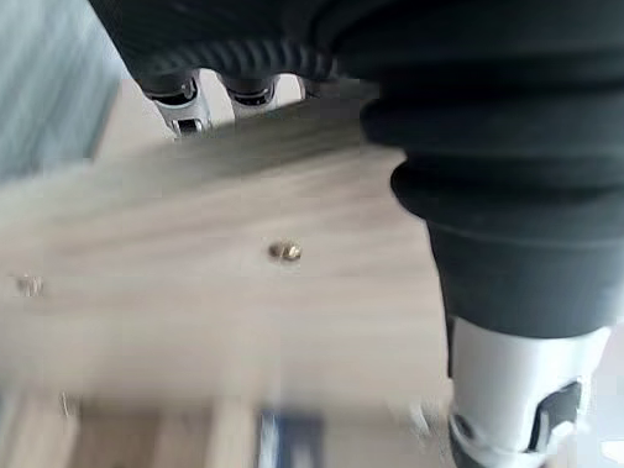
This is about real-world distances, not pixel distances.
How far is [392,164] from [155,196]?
0.242 feet

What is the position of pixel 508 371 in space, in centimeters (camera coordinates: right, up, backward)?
(3.3, -2.3, -6.6)

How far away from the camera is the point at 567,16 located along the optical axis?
48mm

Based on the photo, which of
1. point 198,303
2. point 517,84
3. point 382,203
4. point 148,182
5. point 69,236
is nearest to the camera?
point 517,84

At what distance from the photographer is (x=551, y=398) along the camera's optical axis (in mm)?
65

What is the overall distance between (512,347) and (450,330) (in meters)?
0.013

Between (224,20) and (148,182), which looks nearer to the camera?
(224,20)

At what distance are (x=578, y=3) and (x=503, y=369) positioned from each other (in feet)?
0.171

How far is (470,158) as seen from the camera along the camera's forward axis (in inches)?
2.36

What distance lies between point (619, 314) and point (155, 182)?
120 mm

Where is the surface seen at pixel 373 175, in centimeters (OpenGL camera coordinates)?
(1.5, 1.4, -9.9)

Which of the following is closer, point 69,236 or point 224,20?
point 224,20

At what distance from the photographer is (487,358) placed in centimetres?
6.8

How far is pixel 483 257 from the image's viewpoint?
63 millimetres

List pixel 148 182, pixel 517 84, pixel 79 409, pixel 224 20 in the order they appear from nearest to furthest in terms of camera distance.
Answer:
pixel 517 84
pixel 224 20
pixel 148 182
pixel 79 409

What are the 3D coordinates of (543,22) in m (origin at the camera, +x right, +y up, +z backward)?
(0.026, 0.024, -0.050)

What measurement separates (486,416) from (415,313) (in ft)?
0.383

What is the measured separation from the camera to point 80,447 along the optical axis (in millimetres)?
538

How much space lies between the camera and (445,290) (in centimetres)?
7.4

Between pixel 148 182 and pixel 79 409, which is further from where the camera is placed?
pixel 79 409

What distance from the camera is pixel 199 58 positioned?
0.289ft

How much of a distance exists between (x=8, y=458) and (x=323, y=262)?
738 mm

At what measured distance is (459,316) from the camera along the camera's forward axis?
7.0cm
